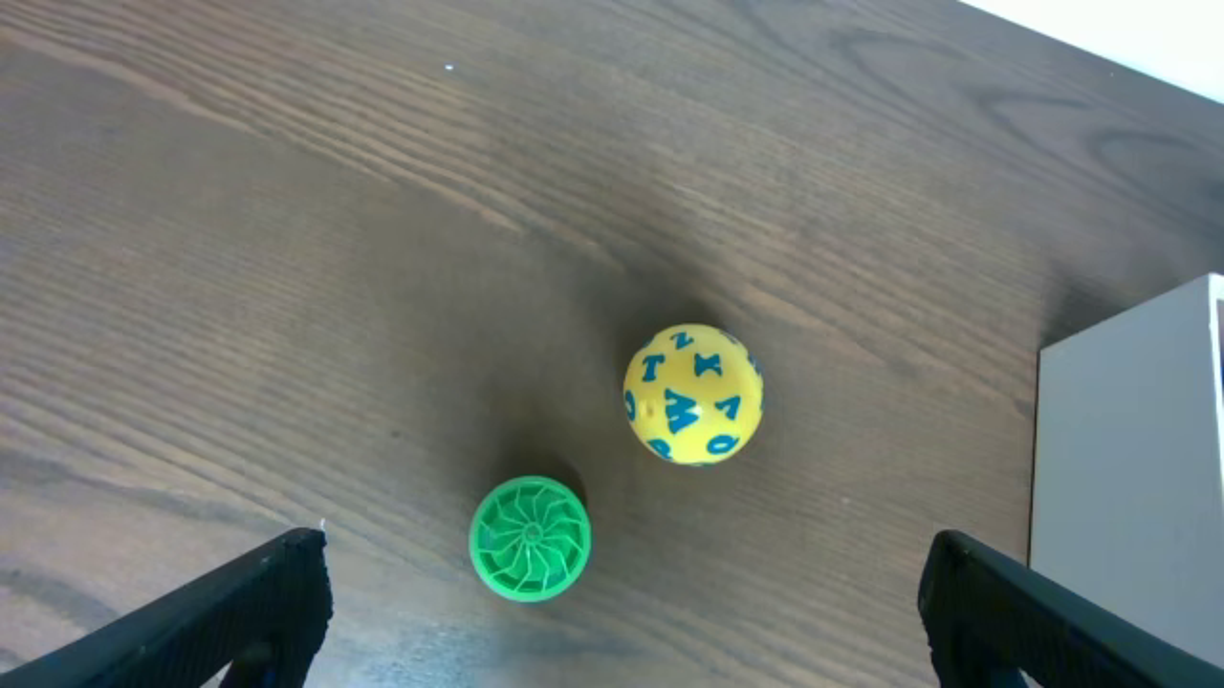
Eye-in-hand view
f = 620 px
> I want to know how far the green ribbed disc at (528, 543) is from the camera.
10 in
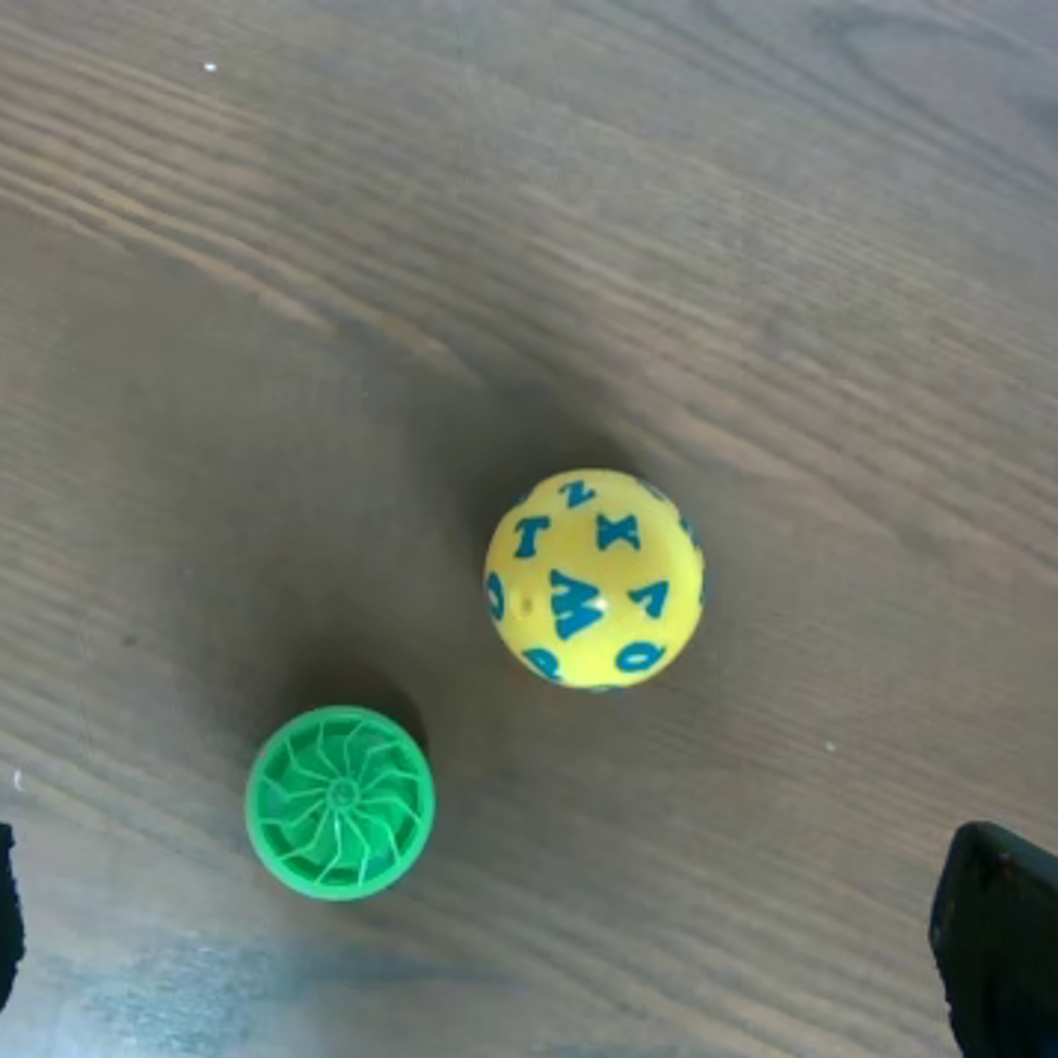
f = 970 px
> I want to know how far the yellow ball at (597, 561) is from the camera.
10 in
